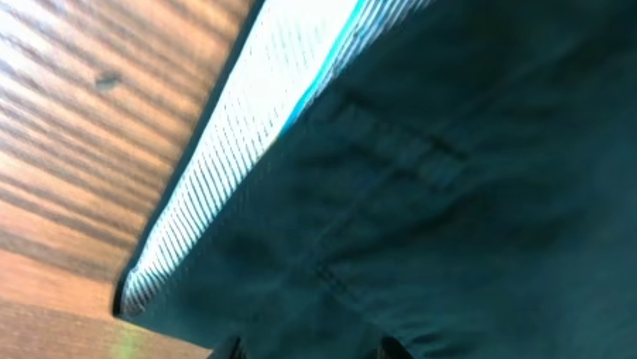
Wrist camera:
### Tell which is farther away: point (589, 61) or point (428, 300). Reply in plain English.
The more distant is point (428, 300).

### What's the distance from my viewpoint to point (632, 215)? Reply in plain English.
That's 7.5 inches.

### At what distance from the camera does point (281, 231) appear? Reply in plain English.
Approximately 6.4 inches.

### Looking at this photo, what's the depth of point (603, 50)? Reply in plain English.
Estimated at 5.3 inches.

### Could you check if point (465, 231) is closer to the camera than 3.4 inches?
no

### how far away is point (428, 300) from point (589, 61)
Reply in plain English.
Close to 4.6 inches.

